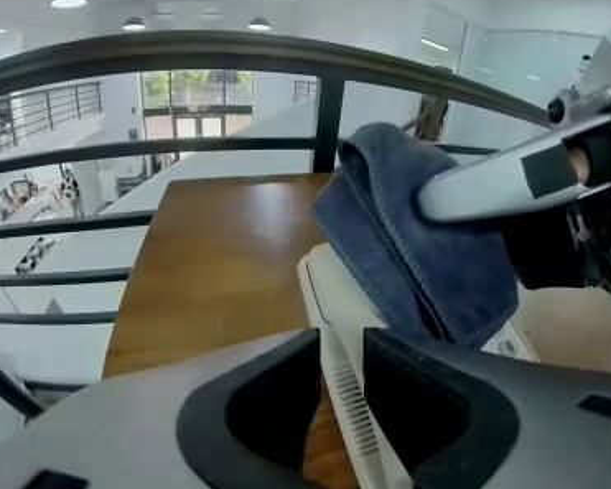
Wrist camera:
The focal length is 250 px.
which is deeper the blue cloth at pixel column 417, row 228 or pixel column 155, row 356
pixel column 155, row 356

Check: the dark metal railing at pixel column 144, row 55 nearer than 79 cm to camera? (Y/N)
Y.

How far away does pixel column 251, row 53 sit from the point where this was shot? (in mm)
414

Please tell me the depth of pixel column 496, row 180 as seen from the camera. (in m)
0.089

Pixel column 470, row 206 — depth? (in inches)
3.9

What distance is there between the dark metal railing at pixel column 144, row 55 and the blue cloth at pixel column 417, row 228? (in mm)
571

